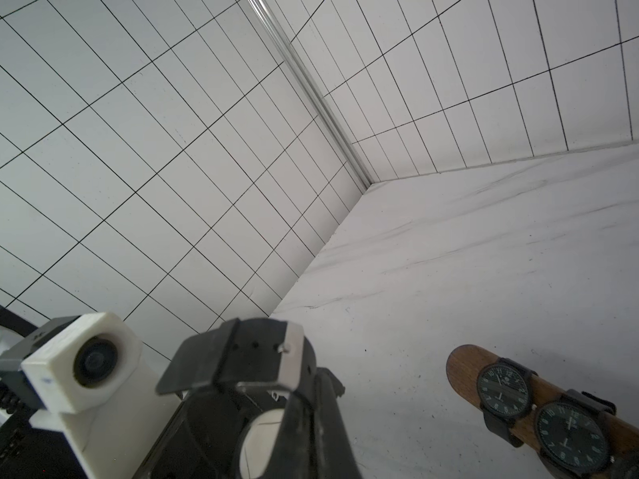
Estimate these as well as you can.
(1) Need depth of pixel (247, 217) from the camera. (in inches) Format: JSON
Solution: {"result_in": 29.6}
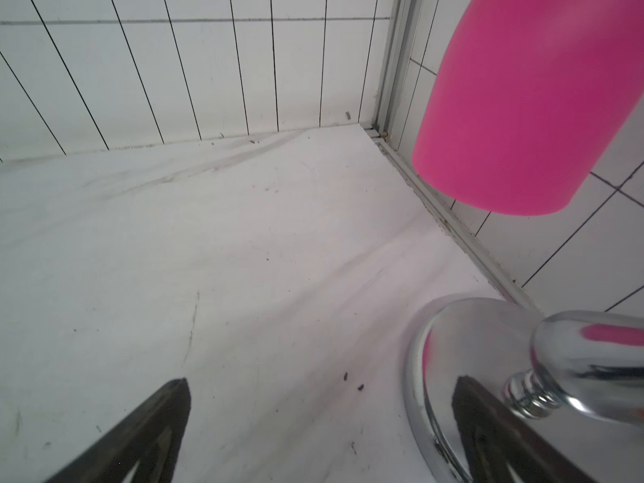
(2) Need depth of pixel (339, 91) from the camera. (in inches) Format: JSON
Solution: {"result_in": 19.7}
